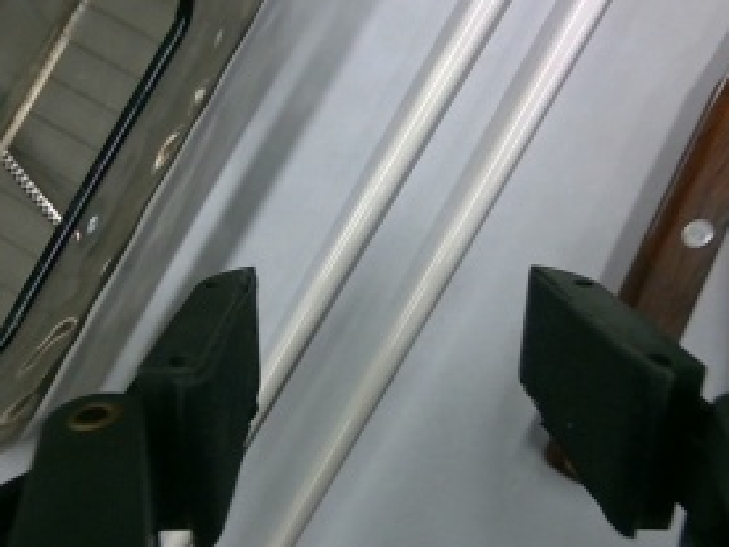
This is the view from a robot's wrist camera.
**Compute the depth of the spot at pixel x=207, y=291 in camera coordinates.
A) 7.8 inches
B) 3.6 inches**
B)

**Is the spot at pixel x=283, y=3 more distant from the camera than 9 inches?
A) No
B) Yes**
A)

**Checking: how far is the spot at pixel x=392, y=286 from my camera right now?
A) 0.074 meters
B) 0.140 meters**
B)

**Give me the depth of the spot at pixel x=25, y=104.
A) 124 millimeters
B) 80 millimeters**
B)

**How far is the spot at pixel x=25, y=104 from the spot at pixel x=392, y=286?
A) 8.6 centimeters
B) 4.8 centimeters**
A)

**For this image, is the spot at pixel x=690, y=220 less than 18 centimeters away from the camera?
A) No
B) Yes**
B)

